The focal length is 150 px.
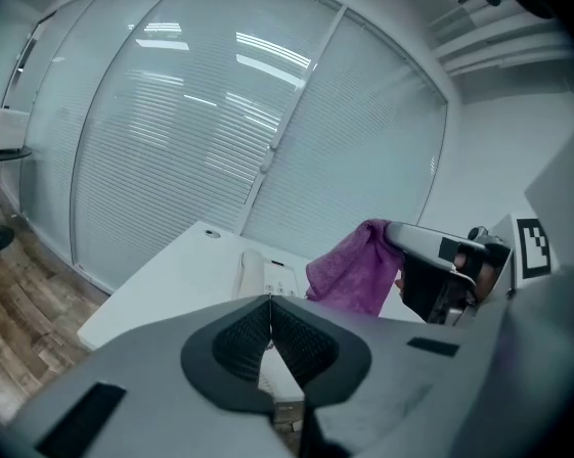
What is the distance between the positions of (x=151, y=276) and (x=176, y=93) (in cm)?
77.8

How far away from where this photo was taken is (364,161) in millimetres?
742

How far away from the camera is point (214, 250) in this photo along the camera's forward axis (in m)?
0.478

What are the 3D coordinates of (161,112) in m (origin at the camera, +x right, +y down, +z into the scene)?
(-0.567, -0.530, 0.462)

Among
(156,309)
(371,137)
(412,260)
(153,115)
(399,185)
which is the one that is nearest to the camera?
(412,260)

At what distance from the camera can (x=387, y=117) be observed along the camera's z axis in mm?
690

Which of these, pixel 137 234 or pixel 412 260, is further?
pixel 137 234

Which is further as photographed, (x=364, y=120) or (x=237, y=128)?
(x=364, y=120)

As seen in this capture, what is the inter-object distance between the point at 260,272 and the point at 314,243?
53.7cm

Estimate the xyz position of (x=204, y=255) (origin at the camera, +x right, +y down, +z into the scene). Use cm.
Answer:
(-25.1, 8.2, 43.0)

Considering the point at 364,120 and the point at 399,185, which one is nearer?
the point at 364,120

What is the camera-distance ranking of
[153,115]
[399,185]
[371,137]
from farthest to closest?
[399,185]
[371,137]
[153,115]

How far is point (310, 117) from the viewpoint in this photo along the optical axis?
624mm

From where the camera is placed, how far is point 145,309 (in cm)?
18.9

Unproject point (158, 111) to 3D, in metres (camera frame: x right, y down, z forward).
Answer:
(-0.584, -0.537, 0.456)

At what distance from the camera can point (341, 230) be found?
83.5 cm

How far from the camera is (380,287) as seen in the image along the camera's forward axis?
16.1 cm

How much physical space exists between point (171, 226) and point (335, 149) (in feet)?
2.909

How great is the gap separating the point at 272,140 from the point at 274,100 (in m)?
0.199

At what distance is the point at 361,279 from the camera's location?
16.6cm

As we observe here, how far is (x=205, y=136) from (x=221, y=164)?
0.147 m

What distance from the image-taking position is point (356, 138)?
697 millimetres

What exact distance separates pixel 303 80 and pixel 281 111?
0.657 ft
